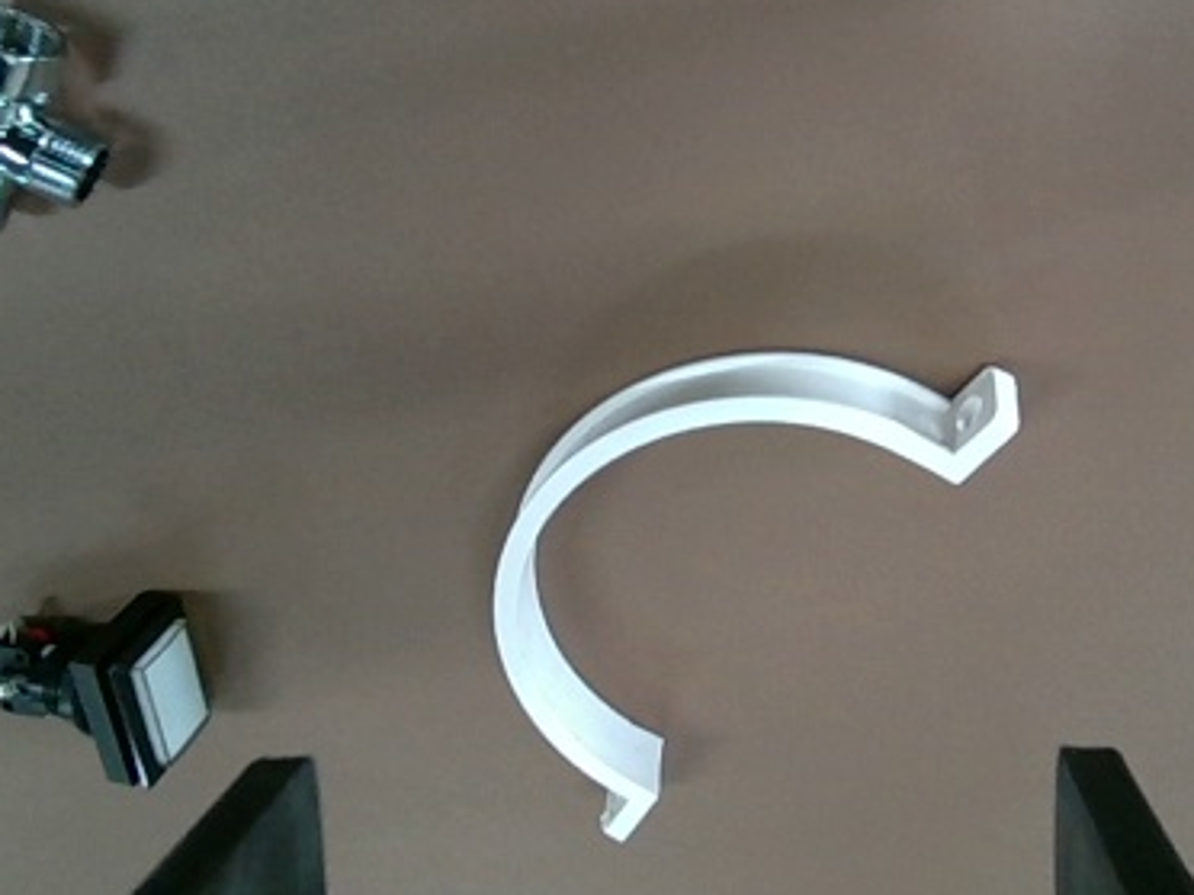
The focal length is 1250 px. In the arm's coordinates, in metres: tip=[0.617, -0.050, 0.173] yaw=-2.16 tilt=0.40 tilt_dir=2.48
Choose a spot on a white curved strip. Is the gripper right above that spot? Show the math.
White curved strip: pixel (945, 434)
Spot straight below the gripper: (750, 224)
Offset right in the image ≈ 0.051 m
Offset up in the image ≈ -0.055 m
Image right, in the arm's axes = (cos(yaw), sin(yaw)) = (cos(-2.16), sin(-2.16)) = (-0.556, -0.831)
Image up, in the arm's axes = (-sin(yaw), cos(yaw)) = (0.831, -0.556)
Move = offset right × image right + offset up × image up = 0.051 × (-0.556, -0.831) + (-0.055) × (0.831, -0.556) = (-0.074, -0.012) m
Target = tip + move = (0.617, -0.050) + (-0.074, -0.012) = (0.543, -0.062) m
Distance to move = √((-0.074)² + (-0.012)²) = 0.075 m
Lined up (within 0.02 m)? 0.075 ≥ 0.02, so no
